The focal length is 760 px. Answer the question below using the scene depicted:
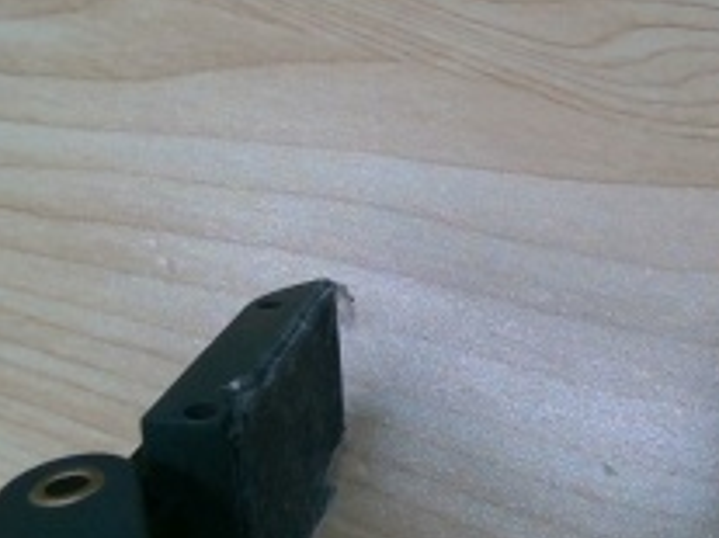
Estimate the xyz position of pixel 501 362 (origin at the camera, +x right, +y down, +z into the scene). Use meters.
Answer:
(0.021, 0.014, 0.108)

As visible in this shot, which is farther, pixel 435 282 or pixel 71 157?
pixel 71 157

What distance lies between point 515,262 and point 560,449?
31 millimetres

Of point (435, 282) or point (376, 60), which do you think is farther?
point (376, 60)

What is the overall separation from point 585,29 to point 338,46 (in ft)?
0.154

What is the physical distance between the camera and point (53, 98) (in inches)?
5.94

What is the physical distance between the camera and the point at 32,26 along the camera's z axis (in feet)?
0.533

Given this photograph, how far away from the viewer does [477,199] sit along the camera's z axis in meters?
0.124

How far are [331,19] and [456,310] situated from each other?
69 millimetres

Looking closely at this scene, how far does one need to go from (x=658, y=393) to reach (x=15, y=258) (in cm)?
10.2

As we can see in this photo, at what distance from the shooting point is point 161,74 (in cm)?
15.0

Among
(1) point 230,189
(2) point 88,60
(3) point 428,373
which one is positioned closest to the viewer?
(3) point 428,373

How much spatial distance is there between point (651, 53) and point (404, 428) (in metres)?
0.084

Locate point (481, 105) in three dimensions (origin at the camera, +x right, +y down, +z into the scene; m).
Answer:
(0.022, -0.029, 0.135)

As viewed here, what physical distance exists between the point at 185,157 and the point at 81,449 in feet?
0.171

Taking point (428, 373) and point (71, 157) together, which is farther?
point (71, 157)

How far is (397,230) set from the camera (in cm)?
12.4

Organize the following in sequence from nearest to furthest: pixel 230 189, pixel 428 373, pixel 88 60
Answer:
pixel 428 373 < pixel 230 189 < pixel 88 60

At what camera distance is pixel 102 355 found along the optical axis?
4.73 inches

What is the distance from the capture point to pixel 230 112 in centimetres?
14.3

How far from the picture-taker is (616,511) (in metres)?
0.094

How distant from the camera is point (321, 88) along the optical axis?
0.143 metres

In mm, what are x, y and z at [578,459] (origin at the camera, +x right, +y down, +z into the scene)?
(30, 26, 99)
